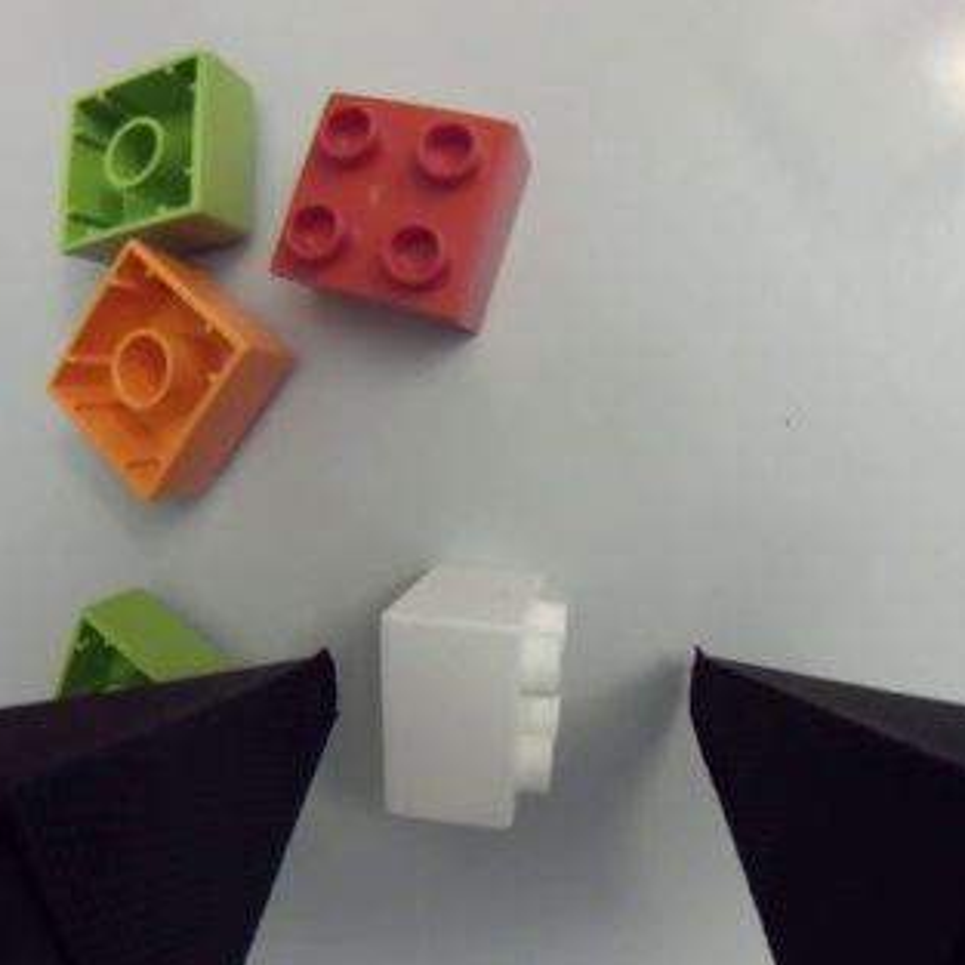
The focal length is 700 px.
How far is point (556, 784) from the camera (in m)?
0.123
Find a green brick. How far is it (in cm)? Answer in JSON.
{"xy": [158, 152], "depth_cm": 9.7}
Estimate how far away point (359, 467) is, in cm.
12.1
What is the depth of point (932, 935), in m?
0.043
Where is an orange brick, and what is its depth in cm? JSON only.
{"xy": [164, 365], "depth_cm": 10.9}
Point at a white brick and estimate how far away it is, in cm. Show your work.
Pixel: (473, 698)
Opposite edges: (381, 690), (560, 703)
Size in pixels = √((560 - 381)² + (703 - 690)²) = 179 px
Physical size ≈ 2.5 cm
Depth = focal length × physical size / size in pixels = 700 × 2.5 / 179 = 9.8 cm
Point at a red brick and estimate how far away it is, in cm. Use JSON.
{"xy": [402, 214], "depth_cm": 9.5}
